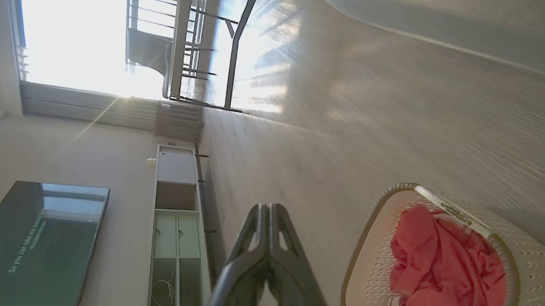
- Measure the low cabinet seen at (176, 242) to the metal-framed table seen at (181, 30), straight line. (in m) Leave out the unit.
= 1.31
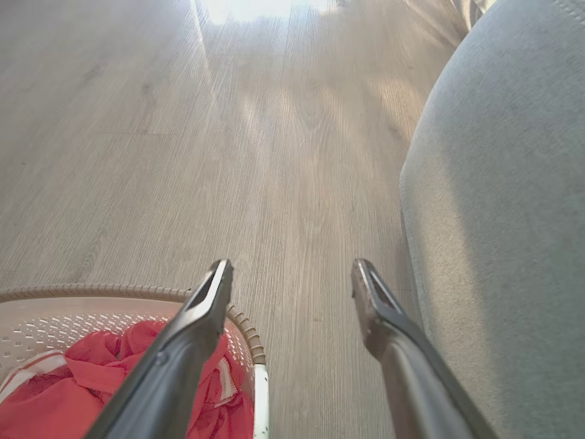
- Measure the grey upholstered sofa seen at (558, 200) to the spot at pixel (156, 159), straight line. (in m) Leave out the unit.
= 0.58
